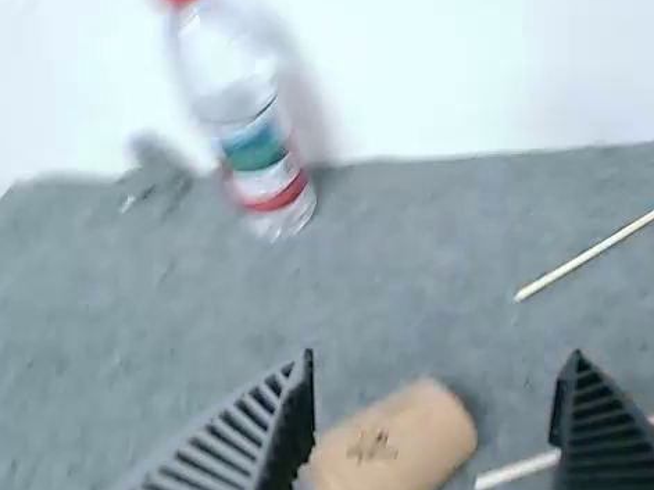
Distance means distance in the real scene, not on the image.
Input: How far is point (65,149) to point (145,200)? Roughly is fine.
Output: About 9 centimeters, straight-line.
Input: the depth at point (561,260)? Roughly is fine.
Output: Around 46 centimeters.
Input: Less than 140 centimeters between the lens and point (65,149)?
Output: yes
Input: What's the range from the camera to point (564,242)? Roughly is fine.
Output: The depth is 47 centimeters.
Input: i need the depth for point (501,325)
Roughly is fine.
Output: Maybe 43 centimeters.
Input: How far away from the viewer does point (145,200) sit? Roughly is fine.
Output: Estimated at 60 centimeters.
